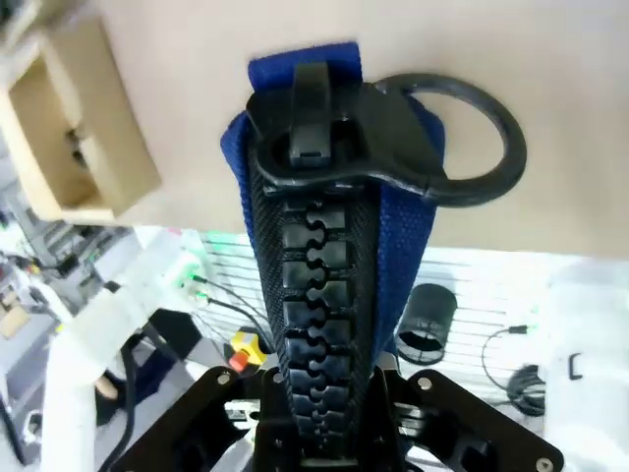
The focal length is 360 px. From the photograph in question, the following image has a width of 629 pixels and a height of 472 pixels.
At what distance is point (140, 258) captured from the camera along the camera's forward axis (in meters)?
0.713

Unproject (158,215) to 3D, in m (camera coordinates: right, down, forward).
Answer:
(-0.230, -0.040, 0.494)

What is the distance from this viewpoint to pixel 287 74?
0.280 ft

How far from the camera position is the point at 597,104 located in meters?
0.182

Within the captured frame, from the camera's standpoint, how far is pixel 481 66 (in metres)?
0.210

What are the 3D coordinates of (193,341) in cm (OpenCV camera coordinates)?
(-79.8, 64.7, 219.9)

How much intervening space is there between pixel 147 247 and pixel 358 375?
2.507 feet

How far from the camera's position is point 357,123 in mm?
75

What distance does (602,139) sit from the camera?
0.193 meters

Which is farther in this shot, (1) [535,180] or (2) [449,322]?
(2) [449,322]

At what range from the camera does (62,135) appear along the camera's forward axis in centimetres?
44.6

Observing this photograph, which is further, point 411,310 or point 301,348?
point 411,310

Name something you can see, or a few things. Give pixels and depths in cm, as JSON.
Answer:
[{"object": "black zip", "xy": [319, 296], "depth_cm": 7.2}]

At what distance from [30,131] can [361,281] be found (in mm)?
570

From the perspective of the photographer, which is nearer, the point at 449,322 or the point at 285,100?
the point at 285,100

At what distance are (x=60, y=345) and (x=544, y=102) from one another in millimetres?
760

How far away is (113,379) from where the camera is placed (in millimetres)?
2284

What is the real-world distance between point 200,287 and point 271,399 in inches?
27.83
